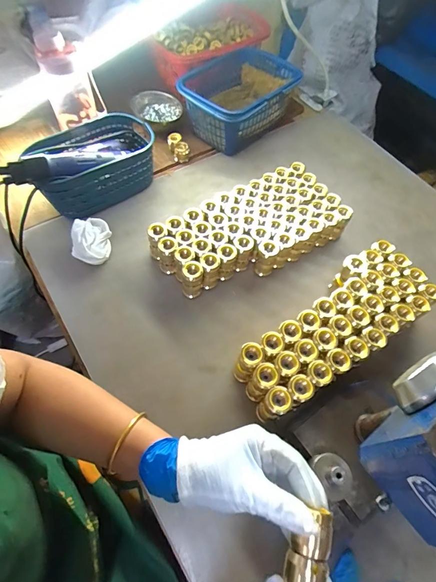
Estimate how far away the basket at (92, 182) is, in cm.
63.6
